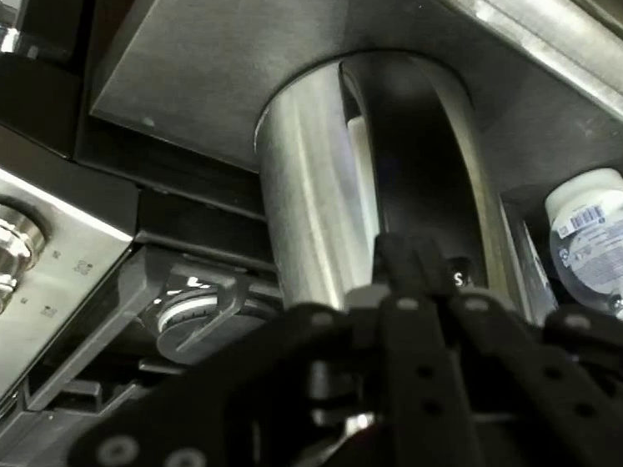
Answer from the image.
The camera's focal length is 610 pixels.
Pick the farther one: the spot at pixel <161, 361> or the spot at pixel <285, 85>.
The spot at pixel <161, 361>
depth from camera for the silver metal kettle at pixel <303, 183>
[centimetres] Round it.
37 cm
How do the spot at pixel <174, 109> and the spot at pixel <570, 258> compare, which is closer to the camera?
The spot at pixel <174, 109>
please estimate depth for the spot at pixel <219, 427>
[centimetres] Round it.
9 cm
